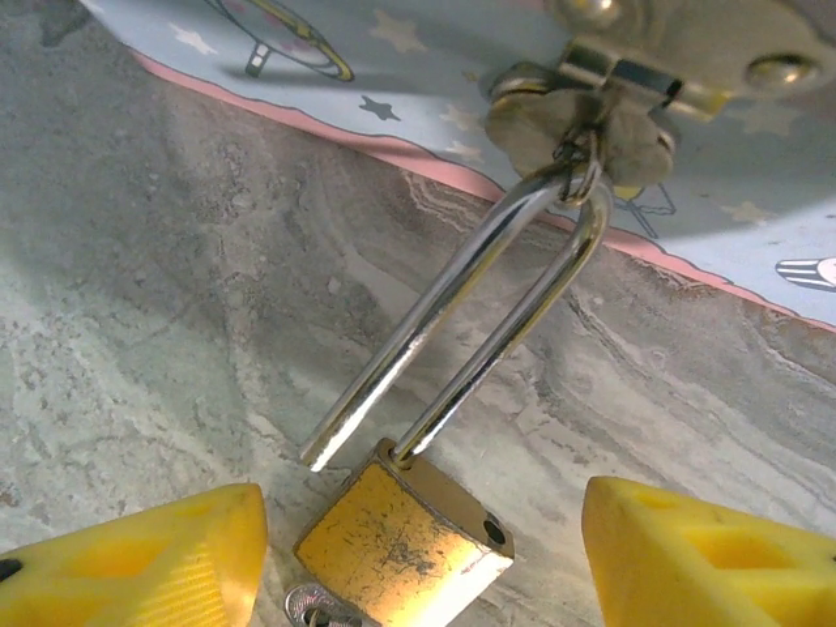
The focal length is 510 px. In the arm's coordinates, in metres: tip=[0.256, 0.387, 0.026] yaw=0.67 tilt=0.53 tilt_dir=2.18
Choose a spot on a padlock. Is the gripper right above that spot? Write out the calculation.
Padlock: pixel (408, 547)
Spot straight below the gripper: (425, 506)
Gap right in the image ≈ -0.004 m
Gap up in the image ≈ -0.003 m
Image right, in the arm's axes = (cos(yaw), sin(yaw)) = (cos(0.67), sin(0.67)) = (0.784, 0.621)
Image up, in the arm's axes = (-sin(yaw), cos(yaw)) = (-0.621, 0.784)
Move = gap right × image right + gap up × image up = -0.004 × (0.784, 0.621) + (-0.003) × (-0.621, 0.784) = (-0.001, -0.005) m
Goal = tip + move = (0.256, 0.387) + (-0.001, -0.005) = (0.255, 0.382) m
Length of the move = √((-0.001)² + (-0.005)²) = 0.005 m
Lined up (within 0.02 m)? 0.005 < 0.02, so yes
